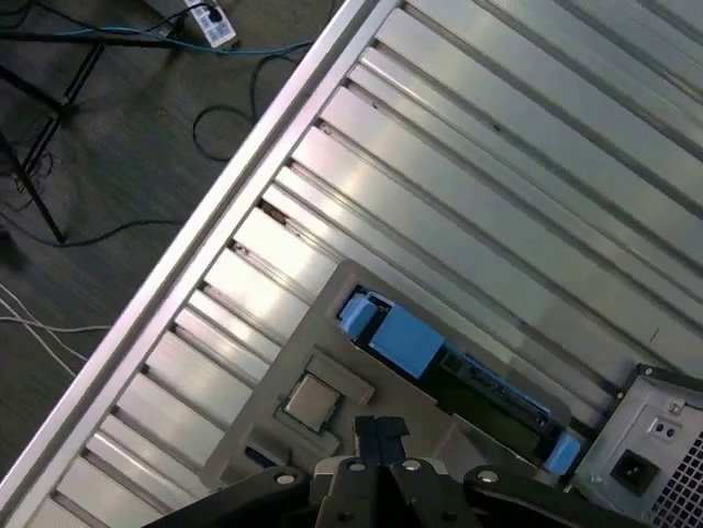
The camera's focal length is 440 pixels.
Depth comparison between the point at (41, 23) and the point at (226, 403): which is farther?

the point at (41, 23)

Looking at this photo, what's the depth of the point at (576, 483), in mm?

326mm

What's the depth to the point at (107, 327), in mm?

1177mm

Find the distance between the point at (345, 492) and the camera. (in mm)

99mm

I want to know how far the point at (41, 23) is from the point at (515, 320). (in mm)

1483mm

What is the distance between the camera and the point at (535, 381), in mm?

345mm

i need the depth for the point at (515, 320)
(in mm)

348mm

